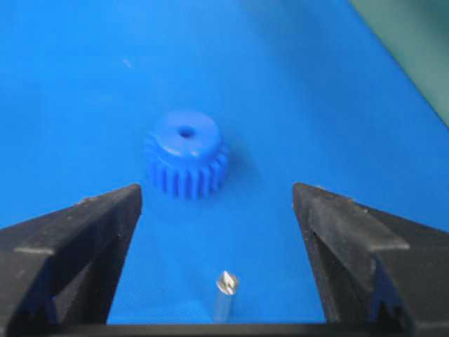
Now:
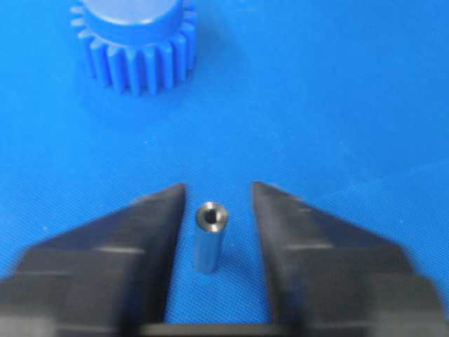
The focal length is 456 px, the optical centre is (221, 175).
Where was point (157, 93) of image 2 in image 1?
[198, 199]
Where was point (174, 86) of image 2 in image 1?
[210, 195]
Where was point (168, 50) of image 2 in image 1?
[207, 172]
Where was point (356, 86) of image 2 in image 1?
hidden
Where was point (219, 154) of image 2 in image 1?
[238, 246]
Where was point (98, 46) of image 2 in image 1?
[161, 167]
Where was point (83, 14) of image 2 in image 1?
[155, 146]
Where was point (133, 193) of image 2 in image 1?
[176, 269]
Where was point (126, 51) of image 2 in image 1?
[179, 171]
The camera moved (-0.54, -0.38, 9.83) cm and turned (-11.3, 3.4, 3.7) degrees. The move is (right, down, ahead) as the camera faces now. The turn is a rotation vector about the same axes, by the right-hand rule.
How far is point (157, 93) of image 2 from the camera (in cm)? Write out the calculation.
Same point in image 1: (198, 199)
Lens distortion: small
Without the rotation = (198, 199) rotated by (11.3, -3.4, -3.7) degrees = (169, 111)
Parallax in y = 111 - 93 = 18 px
Pixels from centre = 111 - 175 = -64 px
Depth = (focal length × move down - pixels from centre × move ahead) / parallax = (456 × (-0.38) - (-64) × 9.83) / 18 = (-173.28 - (-629.12)) / 18 = 455.84 / 18 = 25.3 cm
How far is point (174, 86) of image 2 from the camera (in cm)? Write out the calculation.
Same point in image 1: (210, 195)
Lens distortion: small
Without the rotation = (210, 195) rotated by (11.3, -3.4, -3.7) degrees = (181, 106)
Parallax in y = 106 - 86 = 20 px
Pixels from centre = 106 - 175 = -69 px
Depth = (focal length × move down - pixels from centre × move ahead) / parallax = (456 × (-0.38) - (-69) × 9.83) / 20 = (-173.28 - (-678.27)) / 20 = 504.99 / 20 = 25.2 cm
